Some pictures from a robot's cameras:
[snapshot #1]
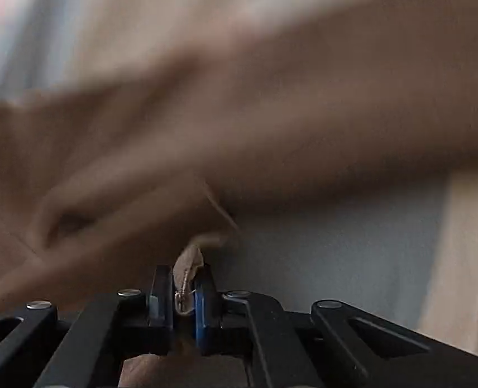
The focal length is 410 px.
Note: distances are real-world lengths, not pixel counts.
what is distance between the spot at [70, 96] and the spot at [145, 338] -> Looks like 18.2 cm.
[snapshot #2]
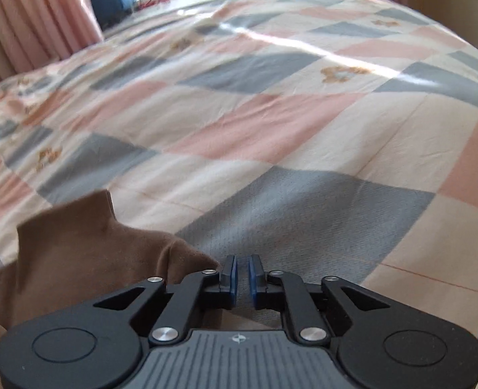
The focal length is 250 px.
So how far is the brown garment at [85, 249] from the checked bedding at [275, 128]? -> Just about 21.6 cm.
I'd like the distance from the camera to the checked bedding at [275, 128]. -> Depth: 24.6 cm.
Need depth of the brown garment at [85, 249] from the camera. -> Approximately 19.7 cm.
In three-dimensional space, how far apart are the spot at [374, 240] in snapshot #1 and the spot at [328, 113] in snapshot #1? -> Straight line: 5.4 cm.
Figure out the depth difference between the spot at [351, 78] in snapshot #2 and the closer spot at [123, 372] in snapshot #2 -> Just about 23.4 cm.
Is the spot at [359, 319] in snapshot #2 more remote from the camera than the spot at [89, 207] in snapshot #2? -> No.
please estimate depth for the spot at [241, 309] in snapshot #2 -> 14.3 cm, roughly.
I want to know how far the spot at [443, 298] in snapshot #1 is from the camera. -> 13.7 cm.
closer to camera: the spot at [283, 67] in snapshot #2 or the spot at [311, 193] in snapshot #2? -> The spot at [311, 193] in snapshot #2, it seems.
